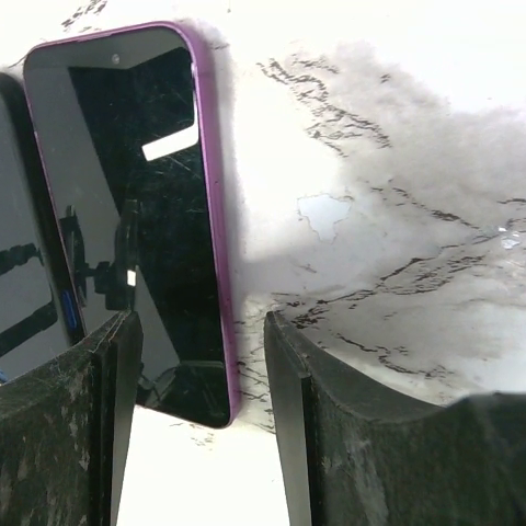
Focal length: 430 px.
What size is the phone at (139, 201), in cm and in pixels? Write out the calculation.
Physical size ~ 14.5 cm
Edge pixels: (111, 31), (175, 416)
Apparent size = sqrt((175 - 111)**2 + (416 - 31)**2) = 390 px
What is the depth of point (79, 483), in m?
0.084
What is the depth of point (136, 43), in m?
0.126
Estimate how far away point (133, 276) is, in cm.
16.2
